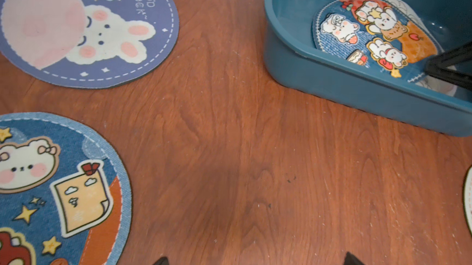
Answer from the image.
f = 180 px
How far is the orange-and-blue coaster at column 66, row 189 from the end effector fingertips? Roughly is fine.
approximately 179 mm
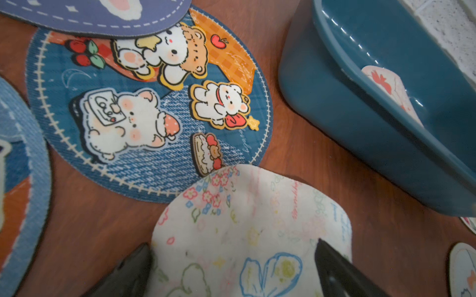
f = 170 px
How far is the purple bunny coaster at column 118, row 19 from the end effector fingertips? Roughly is fine.
approximately 169 mm
